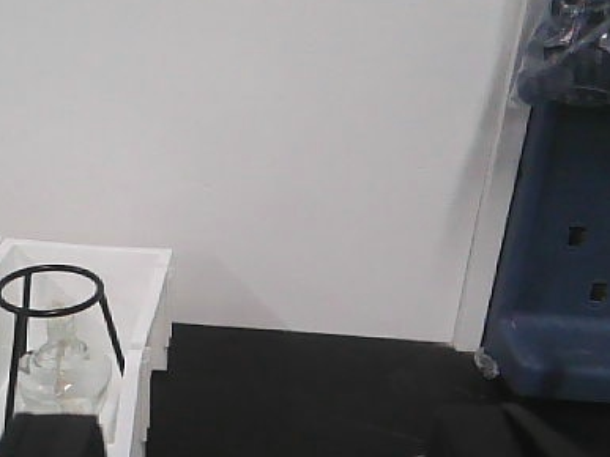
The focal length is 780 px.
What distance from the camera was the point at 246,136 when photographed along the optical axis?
0.74 meters

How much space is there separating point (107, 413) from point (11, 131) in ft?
0.95

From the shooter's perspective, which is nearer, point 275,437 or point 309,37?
point 275,437

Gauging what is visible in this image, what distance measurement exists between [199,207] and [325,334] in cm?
19.0

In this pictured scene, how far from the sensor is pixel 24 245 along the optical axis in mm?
701

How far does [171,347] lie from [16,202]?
20.9 cm

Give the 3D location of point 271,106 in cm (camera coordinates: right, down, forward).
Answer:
(-3.1, -11.3, 72.8)

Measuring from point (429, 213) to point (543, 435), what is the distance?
2.228 ft

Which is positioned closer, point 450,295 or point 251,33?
point 251,33

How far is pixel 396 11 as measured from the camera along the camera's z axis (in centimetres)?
69.8

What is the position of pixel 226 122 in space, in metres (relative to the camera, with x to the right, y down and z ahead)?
(-0.074, -0.100, 0.734)

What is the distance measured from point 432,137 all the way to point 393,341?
0.22 m

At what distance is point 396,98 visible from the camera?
0.73 metres

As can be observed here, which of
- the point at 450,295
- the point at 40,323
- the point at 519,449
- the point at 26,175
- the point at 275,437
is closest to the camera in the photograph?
the point at 519,449

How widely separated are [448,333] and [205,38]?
387 mm

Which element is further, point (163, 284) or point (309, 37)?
point (309, 37)

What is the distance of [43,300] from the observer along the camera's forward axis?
63.4cm

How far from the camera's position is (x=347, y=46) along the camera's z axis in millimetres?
709

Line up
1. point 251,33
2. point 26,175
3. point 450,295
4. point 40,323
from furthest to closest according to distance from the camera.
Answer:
point 450,295, point 26,175, point 251,33, point 40,323

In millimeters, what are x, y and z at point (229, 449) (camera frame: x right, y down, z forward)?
(-62, 182, 635)

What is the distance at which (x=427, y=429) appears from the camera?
0.69 metres

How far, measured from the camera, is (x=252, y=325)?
2.688ft

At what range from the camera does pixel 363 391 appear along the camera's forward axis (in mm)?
729
